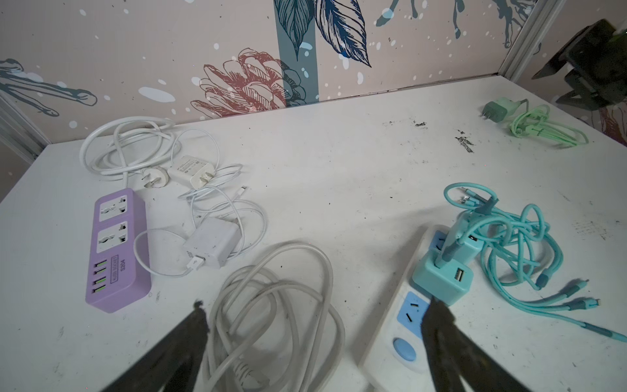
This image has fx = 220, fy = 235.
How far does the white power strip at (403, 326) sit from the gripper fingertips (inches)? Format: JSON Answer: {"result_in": 6.6}
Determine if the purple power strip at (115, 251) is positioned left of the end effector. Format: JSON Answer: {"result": true}
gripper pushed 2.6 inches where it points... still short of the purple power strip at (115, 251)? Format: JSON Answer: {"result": true}
